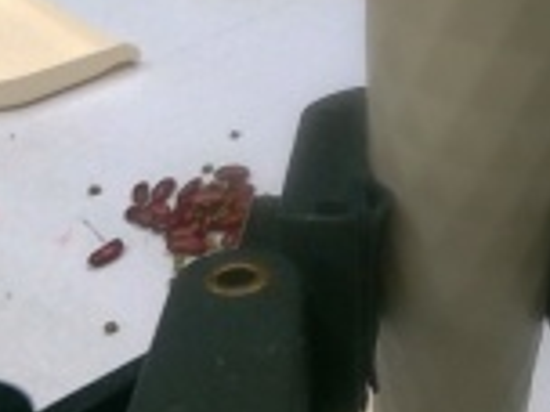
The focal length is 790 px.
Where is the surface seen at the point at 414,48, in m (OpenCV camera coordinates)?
(0.013, -0.015, 0.072)

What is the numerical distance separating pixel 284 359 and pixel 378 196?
28mm

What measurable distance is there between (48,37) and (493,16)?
19.50 inches

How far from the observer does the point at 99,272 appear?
13.83 inches

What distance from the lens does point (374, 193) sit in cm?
8.5

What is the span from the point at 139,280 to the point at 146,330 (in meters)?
0.030

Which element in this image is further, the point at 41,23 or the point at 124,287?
the point at 41,23

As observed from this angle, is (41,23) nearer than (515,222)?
No

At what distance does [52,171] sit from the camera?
0.409 meters

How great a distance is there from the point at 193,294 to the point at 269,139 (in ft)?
1.165

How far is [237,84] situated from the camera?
1.543 feet

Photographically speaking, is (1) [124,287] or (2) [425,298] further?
(1) [124,287]

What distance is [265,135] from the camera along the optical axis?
0.428 m

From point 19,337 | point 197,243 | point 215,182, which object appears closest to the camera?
point 19,337

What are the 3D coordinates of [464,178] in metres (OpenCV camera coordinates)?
(0.019, -0.003, 0.077)

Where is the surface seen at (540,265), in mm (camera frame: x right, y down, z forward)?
(30, 7, 87)

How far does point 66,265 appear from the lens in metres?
0.355

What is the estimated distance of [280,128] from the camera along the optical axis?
0.431 meters

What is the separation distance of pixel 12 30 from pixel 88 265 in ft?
0.808

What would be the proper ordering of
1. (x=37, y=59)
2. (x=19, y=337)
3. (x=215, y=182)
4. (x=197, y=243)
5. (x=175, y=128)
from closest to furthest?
(x=19, y=337)
(x=197, y=243)
(x=215, y=182)
(x=175, y=128)
(x=37, y=59)

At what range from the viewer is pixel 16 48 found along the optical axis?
51.3 cm

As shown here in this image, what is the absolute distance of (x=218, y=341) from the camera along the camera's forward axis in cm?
6.5

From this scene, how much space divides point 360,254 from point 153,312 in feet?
0.860
